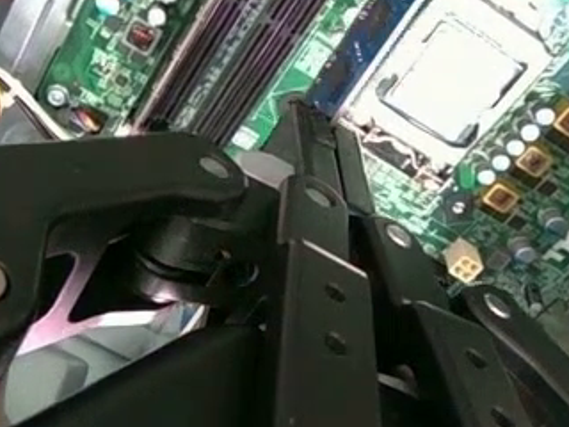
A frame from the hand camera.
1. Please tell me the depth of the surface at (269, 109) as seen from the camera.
25.2 centimetres
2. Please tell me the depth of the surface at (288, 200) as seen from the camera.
11.7 centimetres
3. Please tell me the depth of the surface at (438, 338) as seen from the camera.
9.6 centimetres
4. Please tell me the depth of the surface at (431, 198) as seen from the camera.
27.1 centimetres
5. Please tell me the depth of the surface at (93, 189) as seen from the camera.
9.3 centimetres
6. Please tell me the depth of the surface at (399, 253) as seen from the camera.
12.3 centimetres
